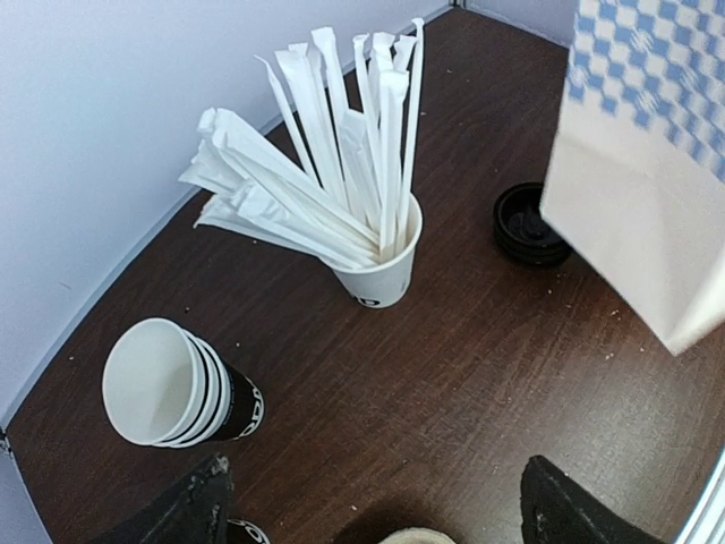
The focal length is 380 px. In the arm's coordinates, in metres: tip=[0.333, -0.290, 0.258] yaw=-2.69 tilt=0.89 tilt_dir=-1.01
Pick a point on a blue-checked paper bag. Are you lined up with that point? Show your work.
Blue-checked paper bag: at (636, 192)
Spot straight below the gripper: (413, 465)
Error right in the image ≈ 0.162 m
Error up in the image ≈ 0.153 m
Image right, in the arm's axes = (cos(yaw), sin(yaw)) = (cos(-2.69), sin(-2.69)) = (-0.900, -0.436)
Image up, in the arm's axes = (-sin(yaw), cos(yaw)) = (0.436, -0.900)
Move = error right × image right + error up × image up = 0.162 × (-0.900, -0.436) + 0.153 × (0.436, -0.900) = (-0.079, -0.208) m
Goal = tip + move = (0.333, -0.290) + (-0.079, -0.208) = (0.254, -0.498) m
Distance to move = √((-0.079)² + (-0.208)²) = 0.222 m
Lined up (within 0.02 m)? 0.222 ≥ 0.02, so no
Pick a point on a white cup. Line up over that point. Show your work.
White cup: at (154, 373)
Spot straight below the gripper: (413, 465)
Error right in the image ≈ -0.182 m
Error up in the image ≈ 0.055 m
Image right, in the arm's axes = (cos(yaw), sin(yaw)) = (cos(-2.69), sin(-2.69)) = (-0.900, -0.436)
Image up, in the arm's axes = (-sin(yaw), cos(yaw)) = (0.436, -0.900)
Move = error right × image right + error up × image up = -0.182 × (-0.900, -0.436) + 0.055 × (0.436, -0.900) = (0.188, 0.030) m
Goal = tip + move = (0.333, -0.290) + (0.188, 0.030) = (0.521, -0.260) m
Distance to move = √(0.188² + 0.030²) = 0.190 m
Already lined up (within 0.02 m)? 0.190 ≥ 0.02, so no
